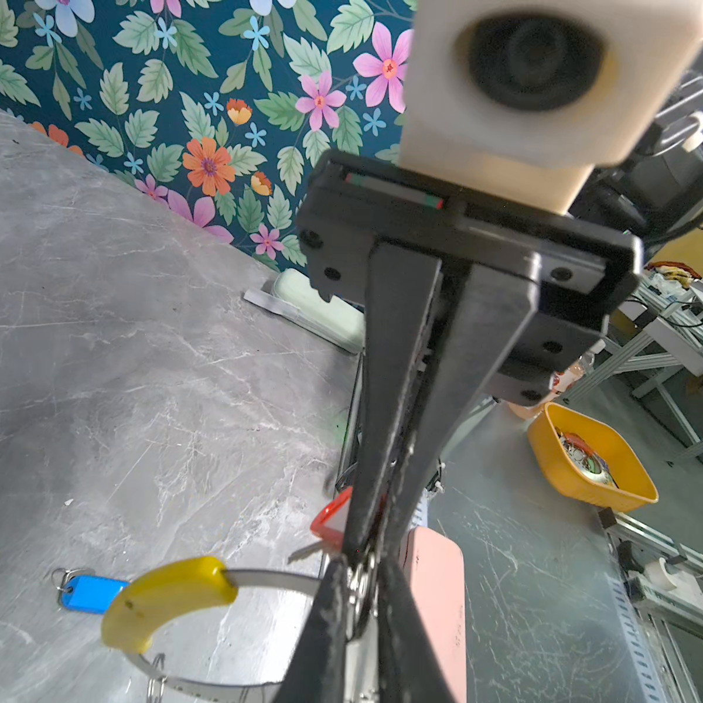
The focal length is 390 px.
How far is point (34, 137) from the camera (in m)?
0.586
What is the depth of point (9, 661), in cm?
25.7
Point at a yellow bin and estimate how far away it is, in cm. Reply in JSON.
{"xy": [637, 491], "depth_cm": 73.9}
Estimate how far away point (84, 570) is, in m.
0.304
